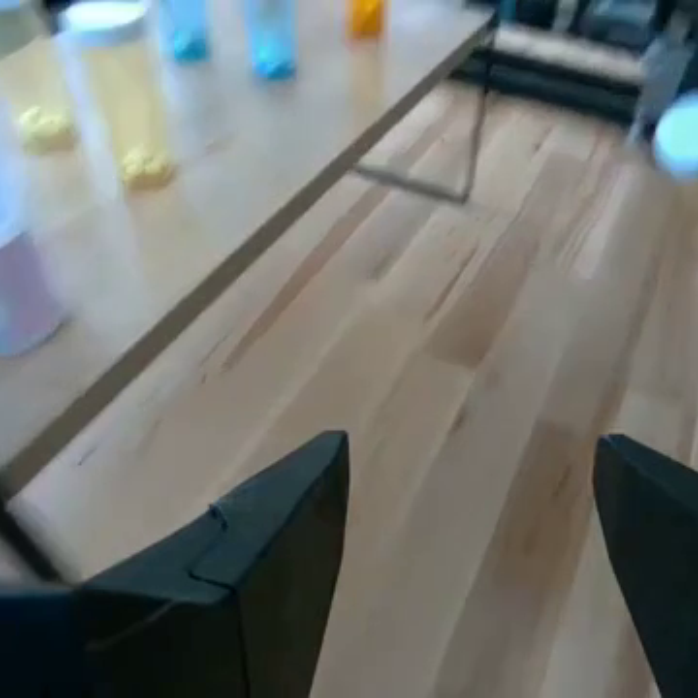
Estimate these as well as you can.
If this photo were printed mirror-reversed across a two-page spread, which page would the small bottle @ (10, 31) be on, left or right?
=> right
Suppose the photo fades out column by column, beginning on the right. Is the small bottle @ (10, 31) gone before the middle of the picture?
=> no
